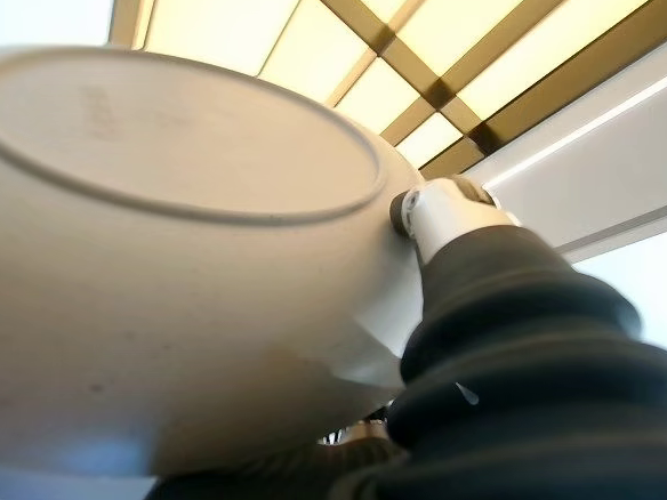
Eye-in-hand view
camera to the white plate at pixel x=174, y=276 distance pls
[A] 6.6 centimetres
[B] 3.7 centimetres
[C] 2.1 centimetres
[A]
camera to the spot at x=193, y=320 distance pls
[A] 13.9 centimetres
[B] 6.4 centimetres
[B]
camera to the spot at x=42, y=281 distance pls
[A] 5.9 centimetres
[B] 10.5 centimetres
[A]
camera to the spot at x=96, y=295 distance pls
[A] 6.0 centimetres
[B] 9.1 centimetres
[A]
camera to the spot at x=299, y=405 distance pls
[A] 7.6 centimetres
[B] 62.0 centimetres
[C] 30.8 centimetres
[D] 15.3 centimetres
[A]
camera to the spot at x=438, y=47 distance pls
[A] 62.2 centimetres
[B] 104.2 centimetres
[A]
